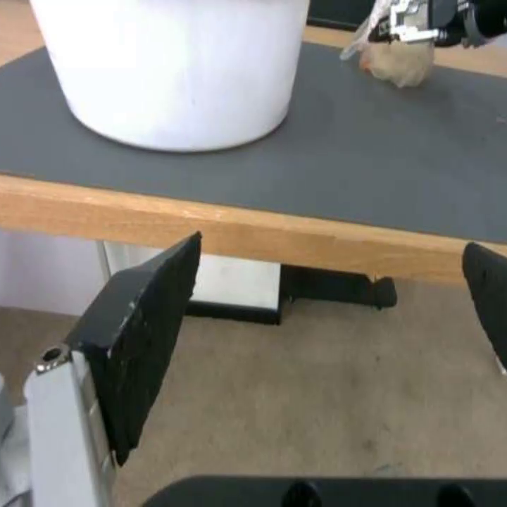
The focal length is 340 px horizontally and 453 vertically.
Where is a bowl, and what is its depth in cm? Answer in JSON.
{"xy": [172, 63], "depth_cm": 22.0}
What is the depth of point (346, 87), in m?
0.420
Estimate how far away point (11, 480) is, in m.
0.071
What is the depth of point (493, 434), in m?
1.061
